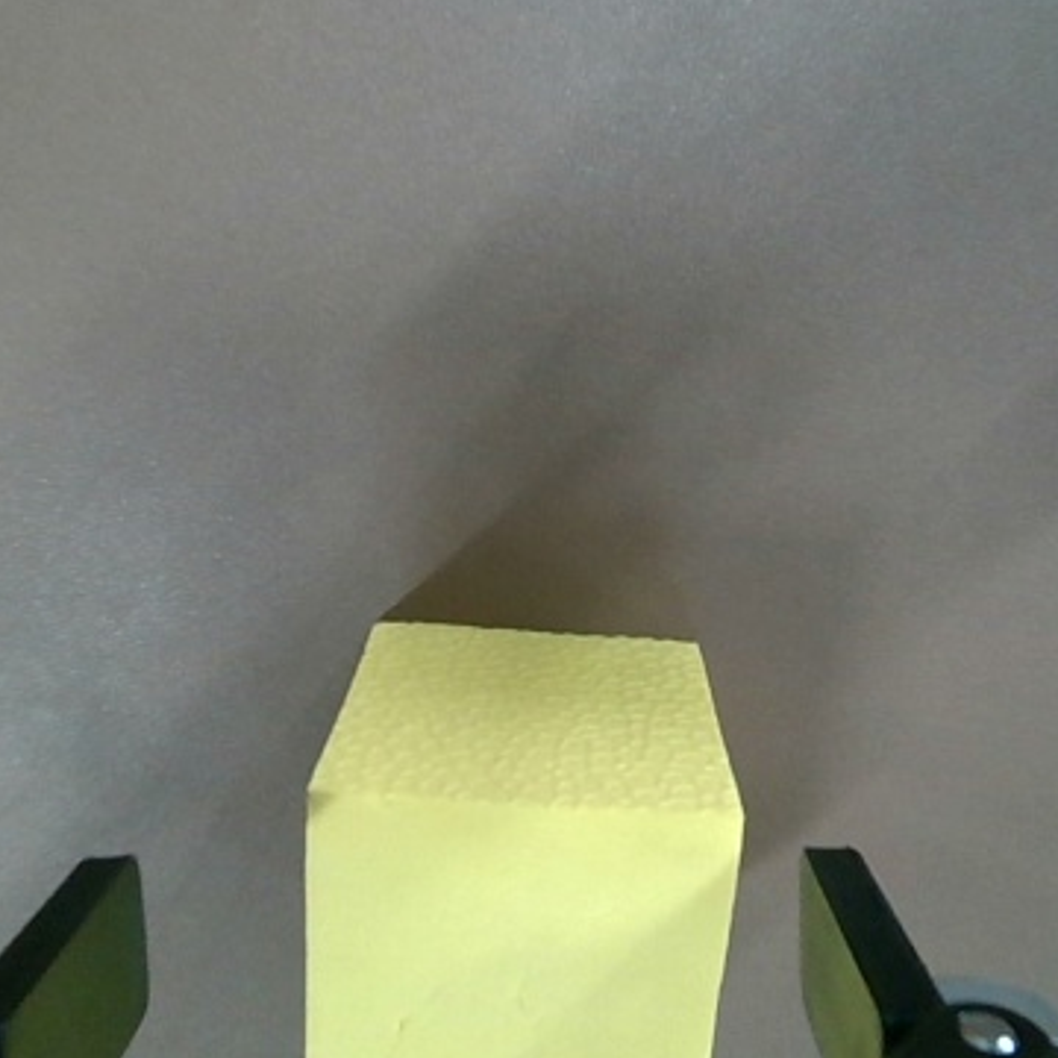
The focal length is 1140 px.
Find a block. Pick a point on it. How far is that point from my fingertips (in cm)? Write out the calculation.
Where the fingertips would meet: at (472, 871), depth ≈ 16.4 cm
Block: at (524, 812), depth ≈ 15.6 cm
Forward = object depth - fingertip depth = 15.6 - 16.4 = -0.8 cm
Right of the fingertips ≈ 0.8 cm
Down from the fingertips ≈ -1.1 cm
Distance = sqrt(forward^2 + right^2 + down^2) = sqrt((-0.8)^2 + 0.8^2 + (-1.1)^2) = 1.6 cm
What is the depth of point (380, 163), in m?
0.19
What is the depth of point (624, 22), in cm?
18.5
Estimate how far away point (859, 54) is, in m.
0.19
